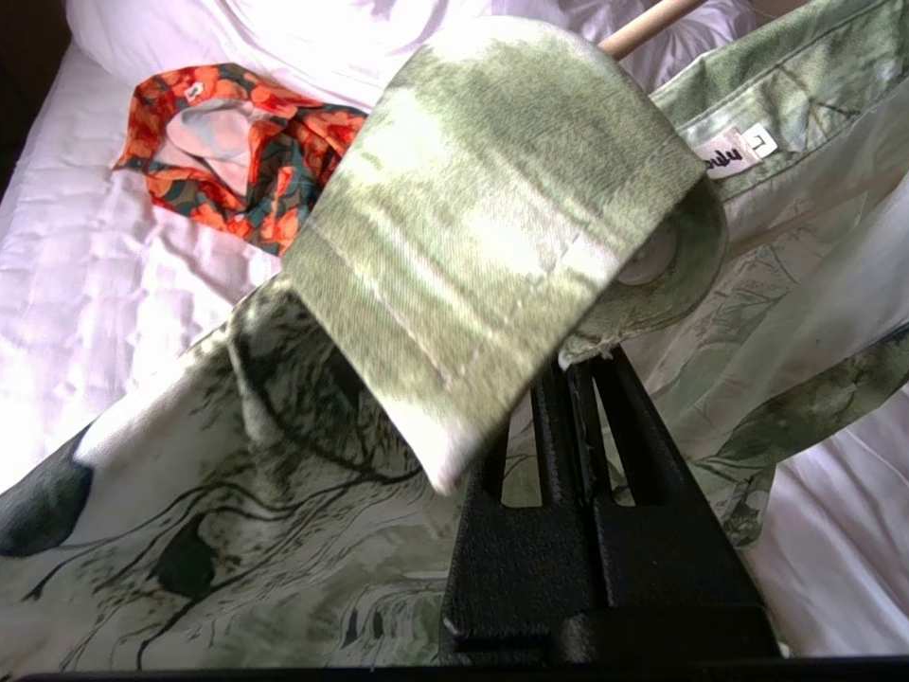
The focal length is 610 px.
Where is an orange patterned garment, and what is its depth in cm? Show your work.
Position in the image: (239, 143)
Endpoints: (201, 222), (261, 79)
Apparent size = sqrt((261 - 201)^2 + (222 - 79)^2) = 155 px
True size: about 21.1 cm
Distance = focal length * true size / apparent size = 610 * 21.1 / 155 = 83.0 cm
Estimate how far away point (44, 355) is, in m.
0.68
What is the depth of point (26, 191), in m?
0.84
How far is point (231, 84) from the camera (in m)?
0.83
